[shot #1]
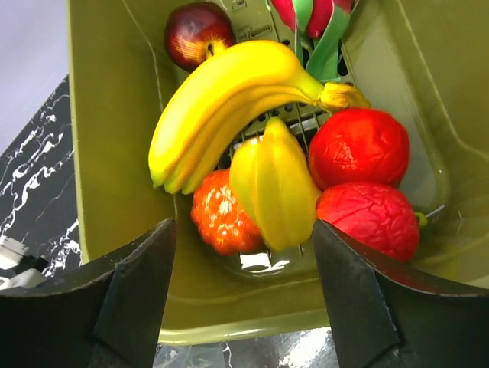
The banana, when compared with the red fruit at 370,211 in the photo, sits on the left.
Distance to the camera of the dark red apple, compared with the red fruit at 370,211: farther.
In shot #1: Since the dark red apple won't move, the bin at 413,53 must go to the left in the image to meet it.
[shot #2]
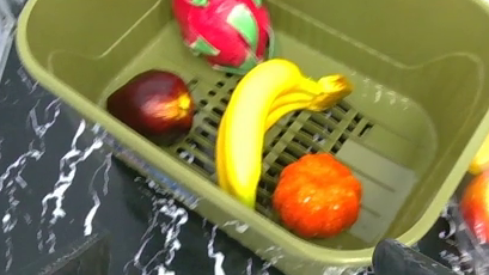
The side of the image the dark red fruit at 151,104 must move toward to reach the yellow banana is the right.
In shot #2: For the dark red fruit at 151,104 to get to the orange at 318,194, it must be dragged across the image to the right.
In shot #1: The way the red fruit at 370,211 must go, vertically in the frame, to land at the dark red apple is up.
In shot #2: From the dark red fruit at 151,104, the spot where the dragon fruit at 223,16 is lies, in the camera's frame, 6.8 cm to the right, 9.2 cm up and 1.9 cm forward.
